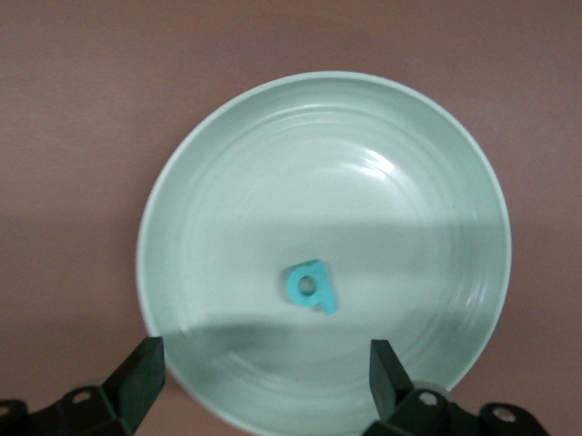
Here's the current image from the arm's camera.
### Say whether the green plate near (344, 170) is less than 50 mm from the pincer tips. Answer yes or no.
no

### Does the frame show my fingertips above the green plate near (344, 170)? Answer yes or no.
no

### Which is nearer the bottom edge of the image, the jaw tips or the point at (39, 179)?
the jaw tips

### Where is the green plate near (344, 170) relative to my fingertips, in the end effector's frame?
right 40 mm; up 83 mm; forward 45 mm

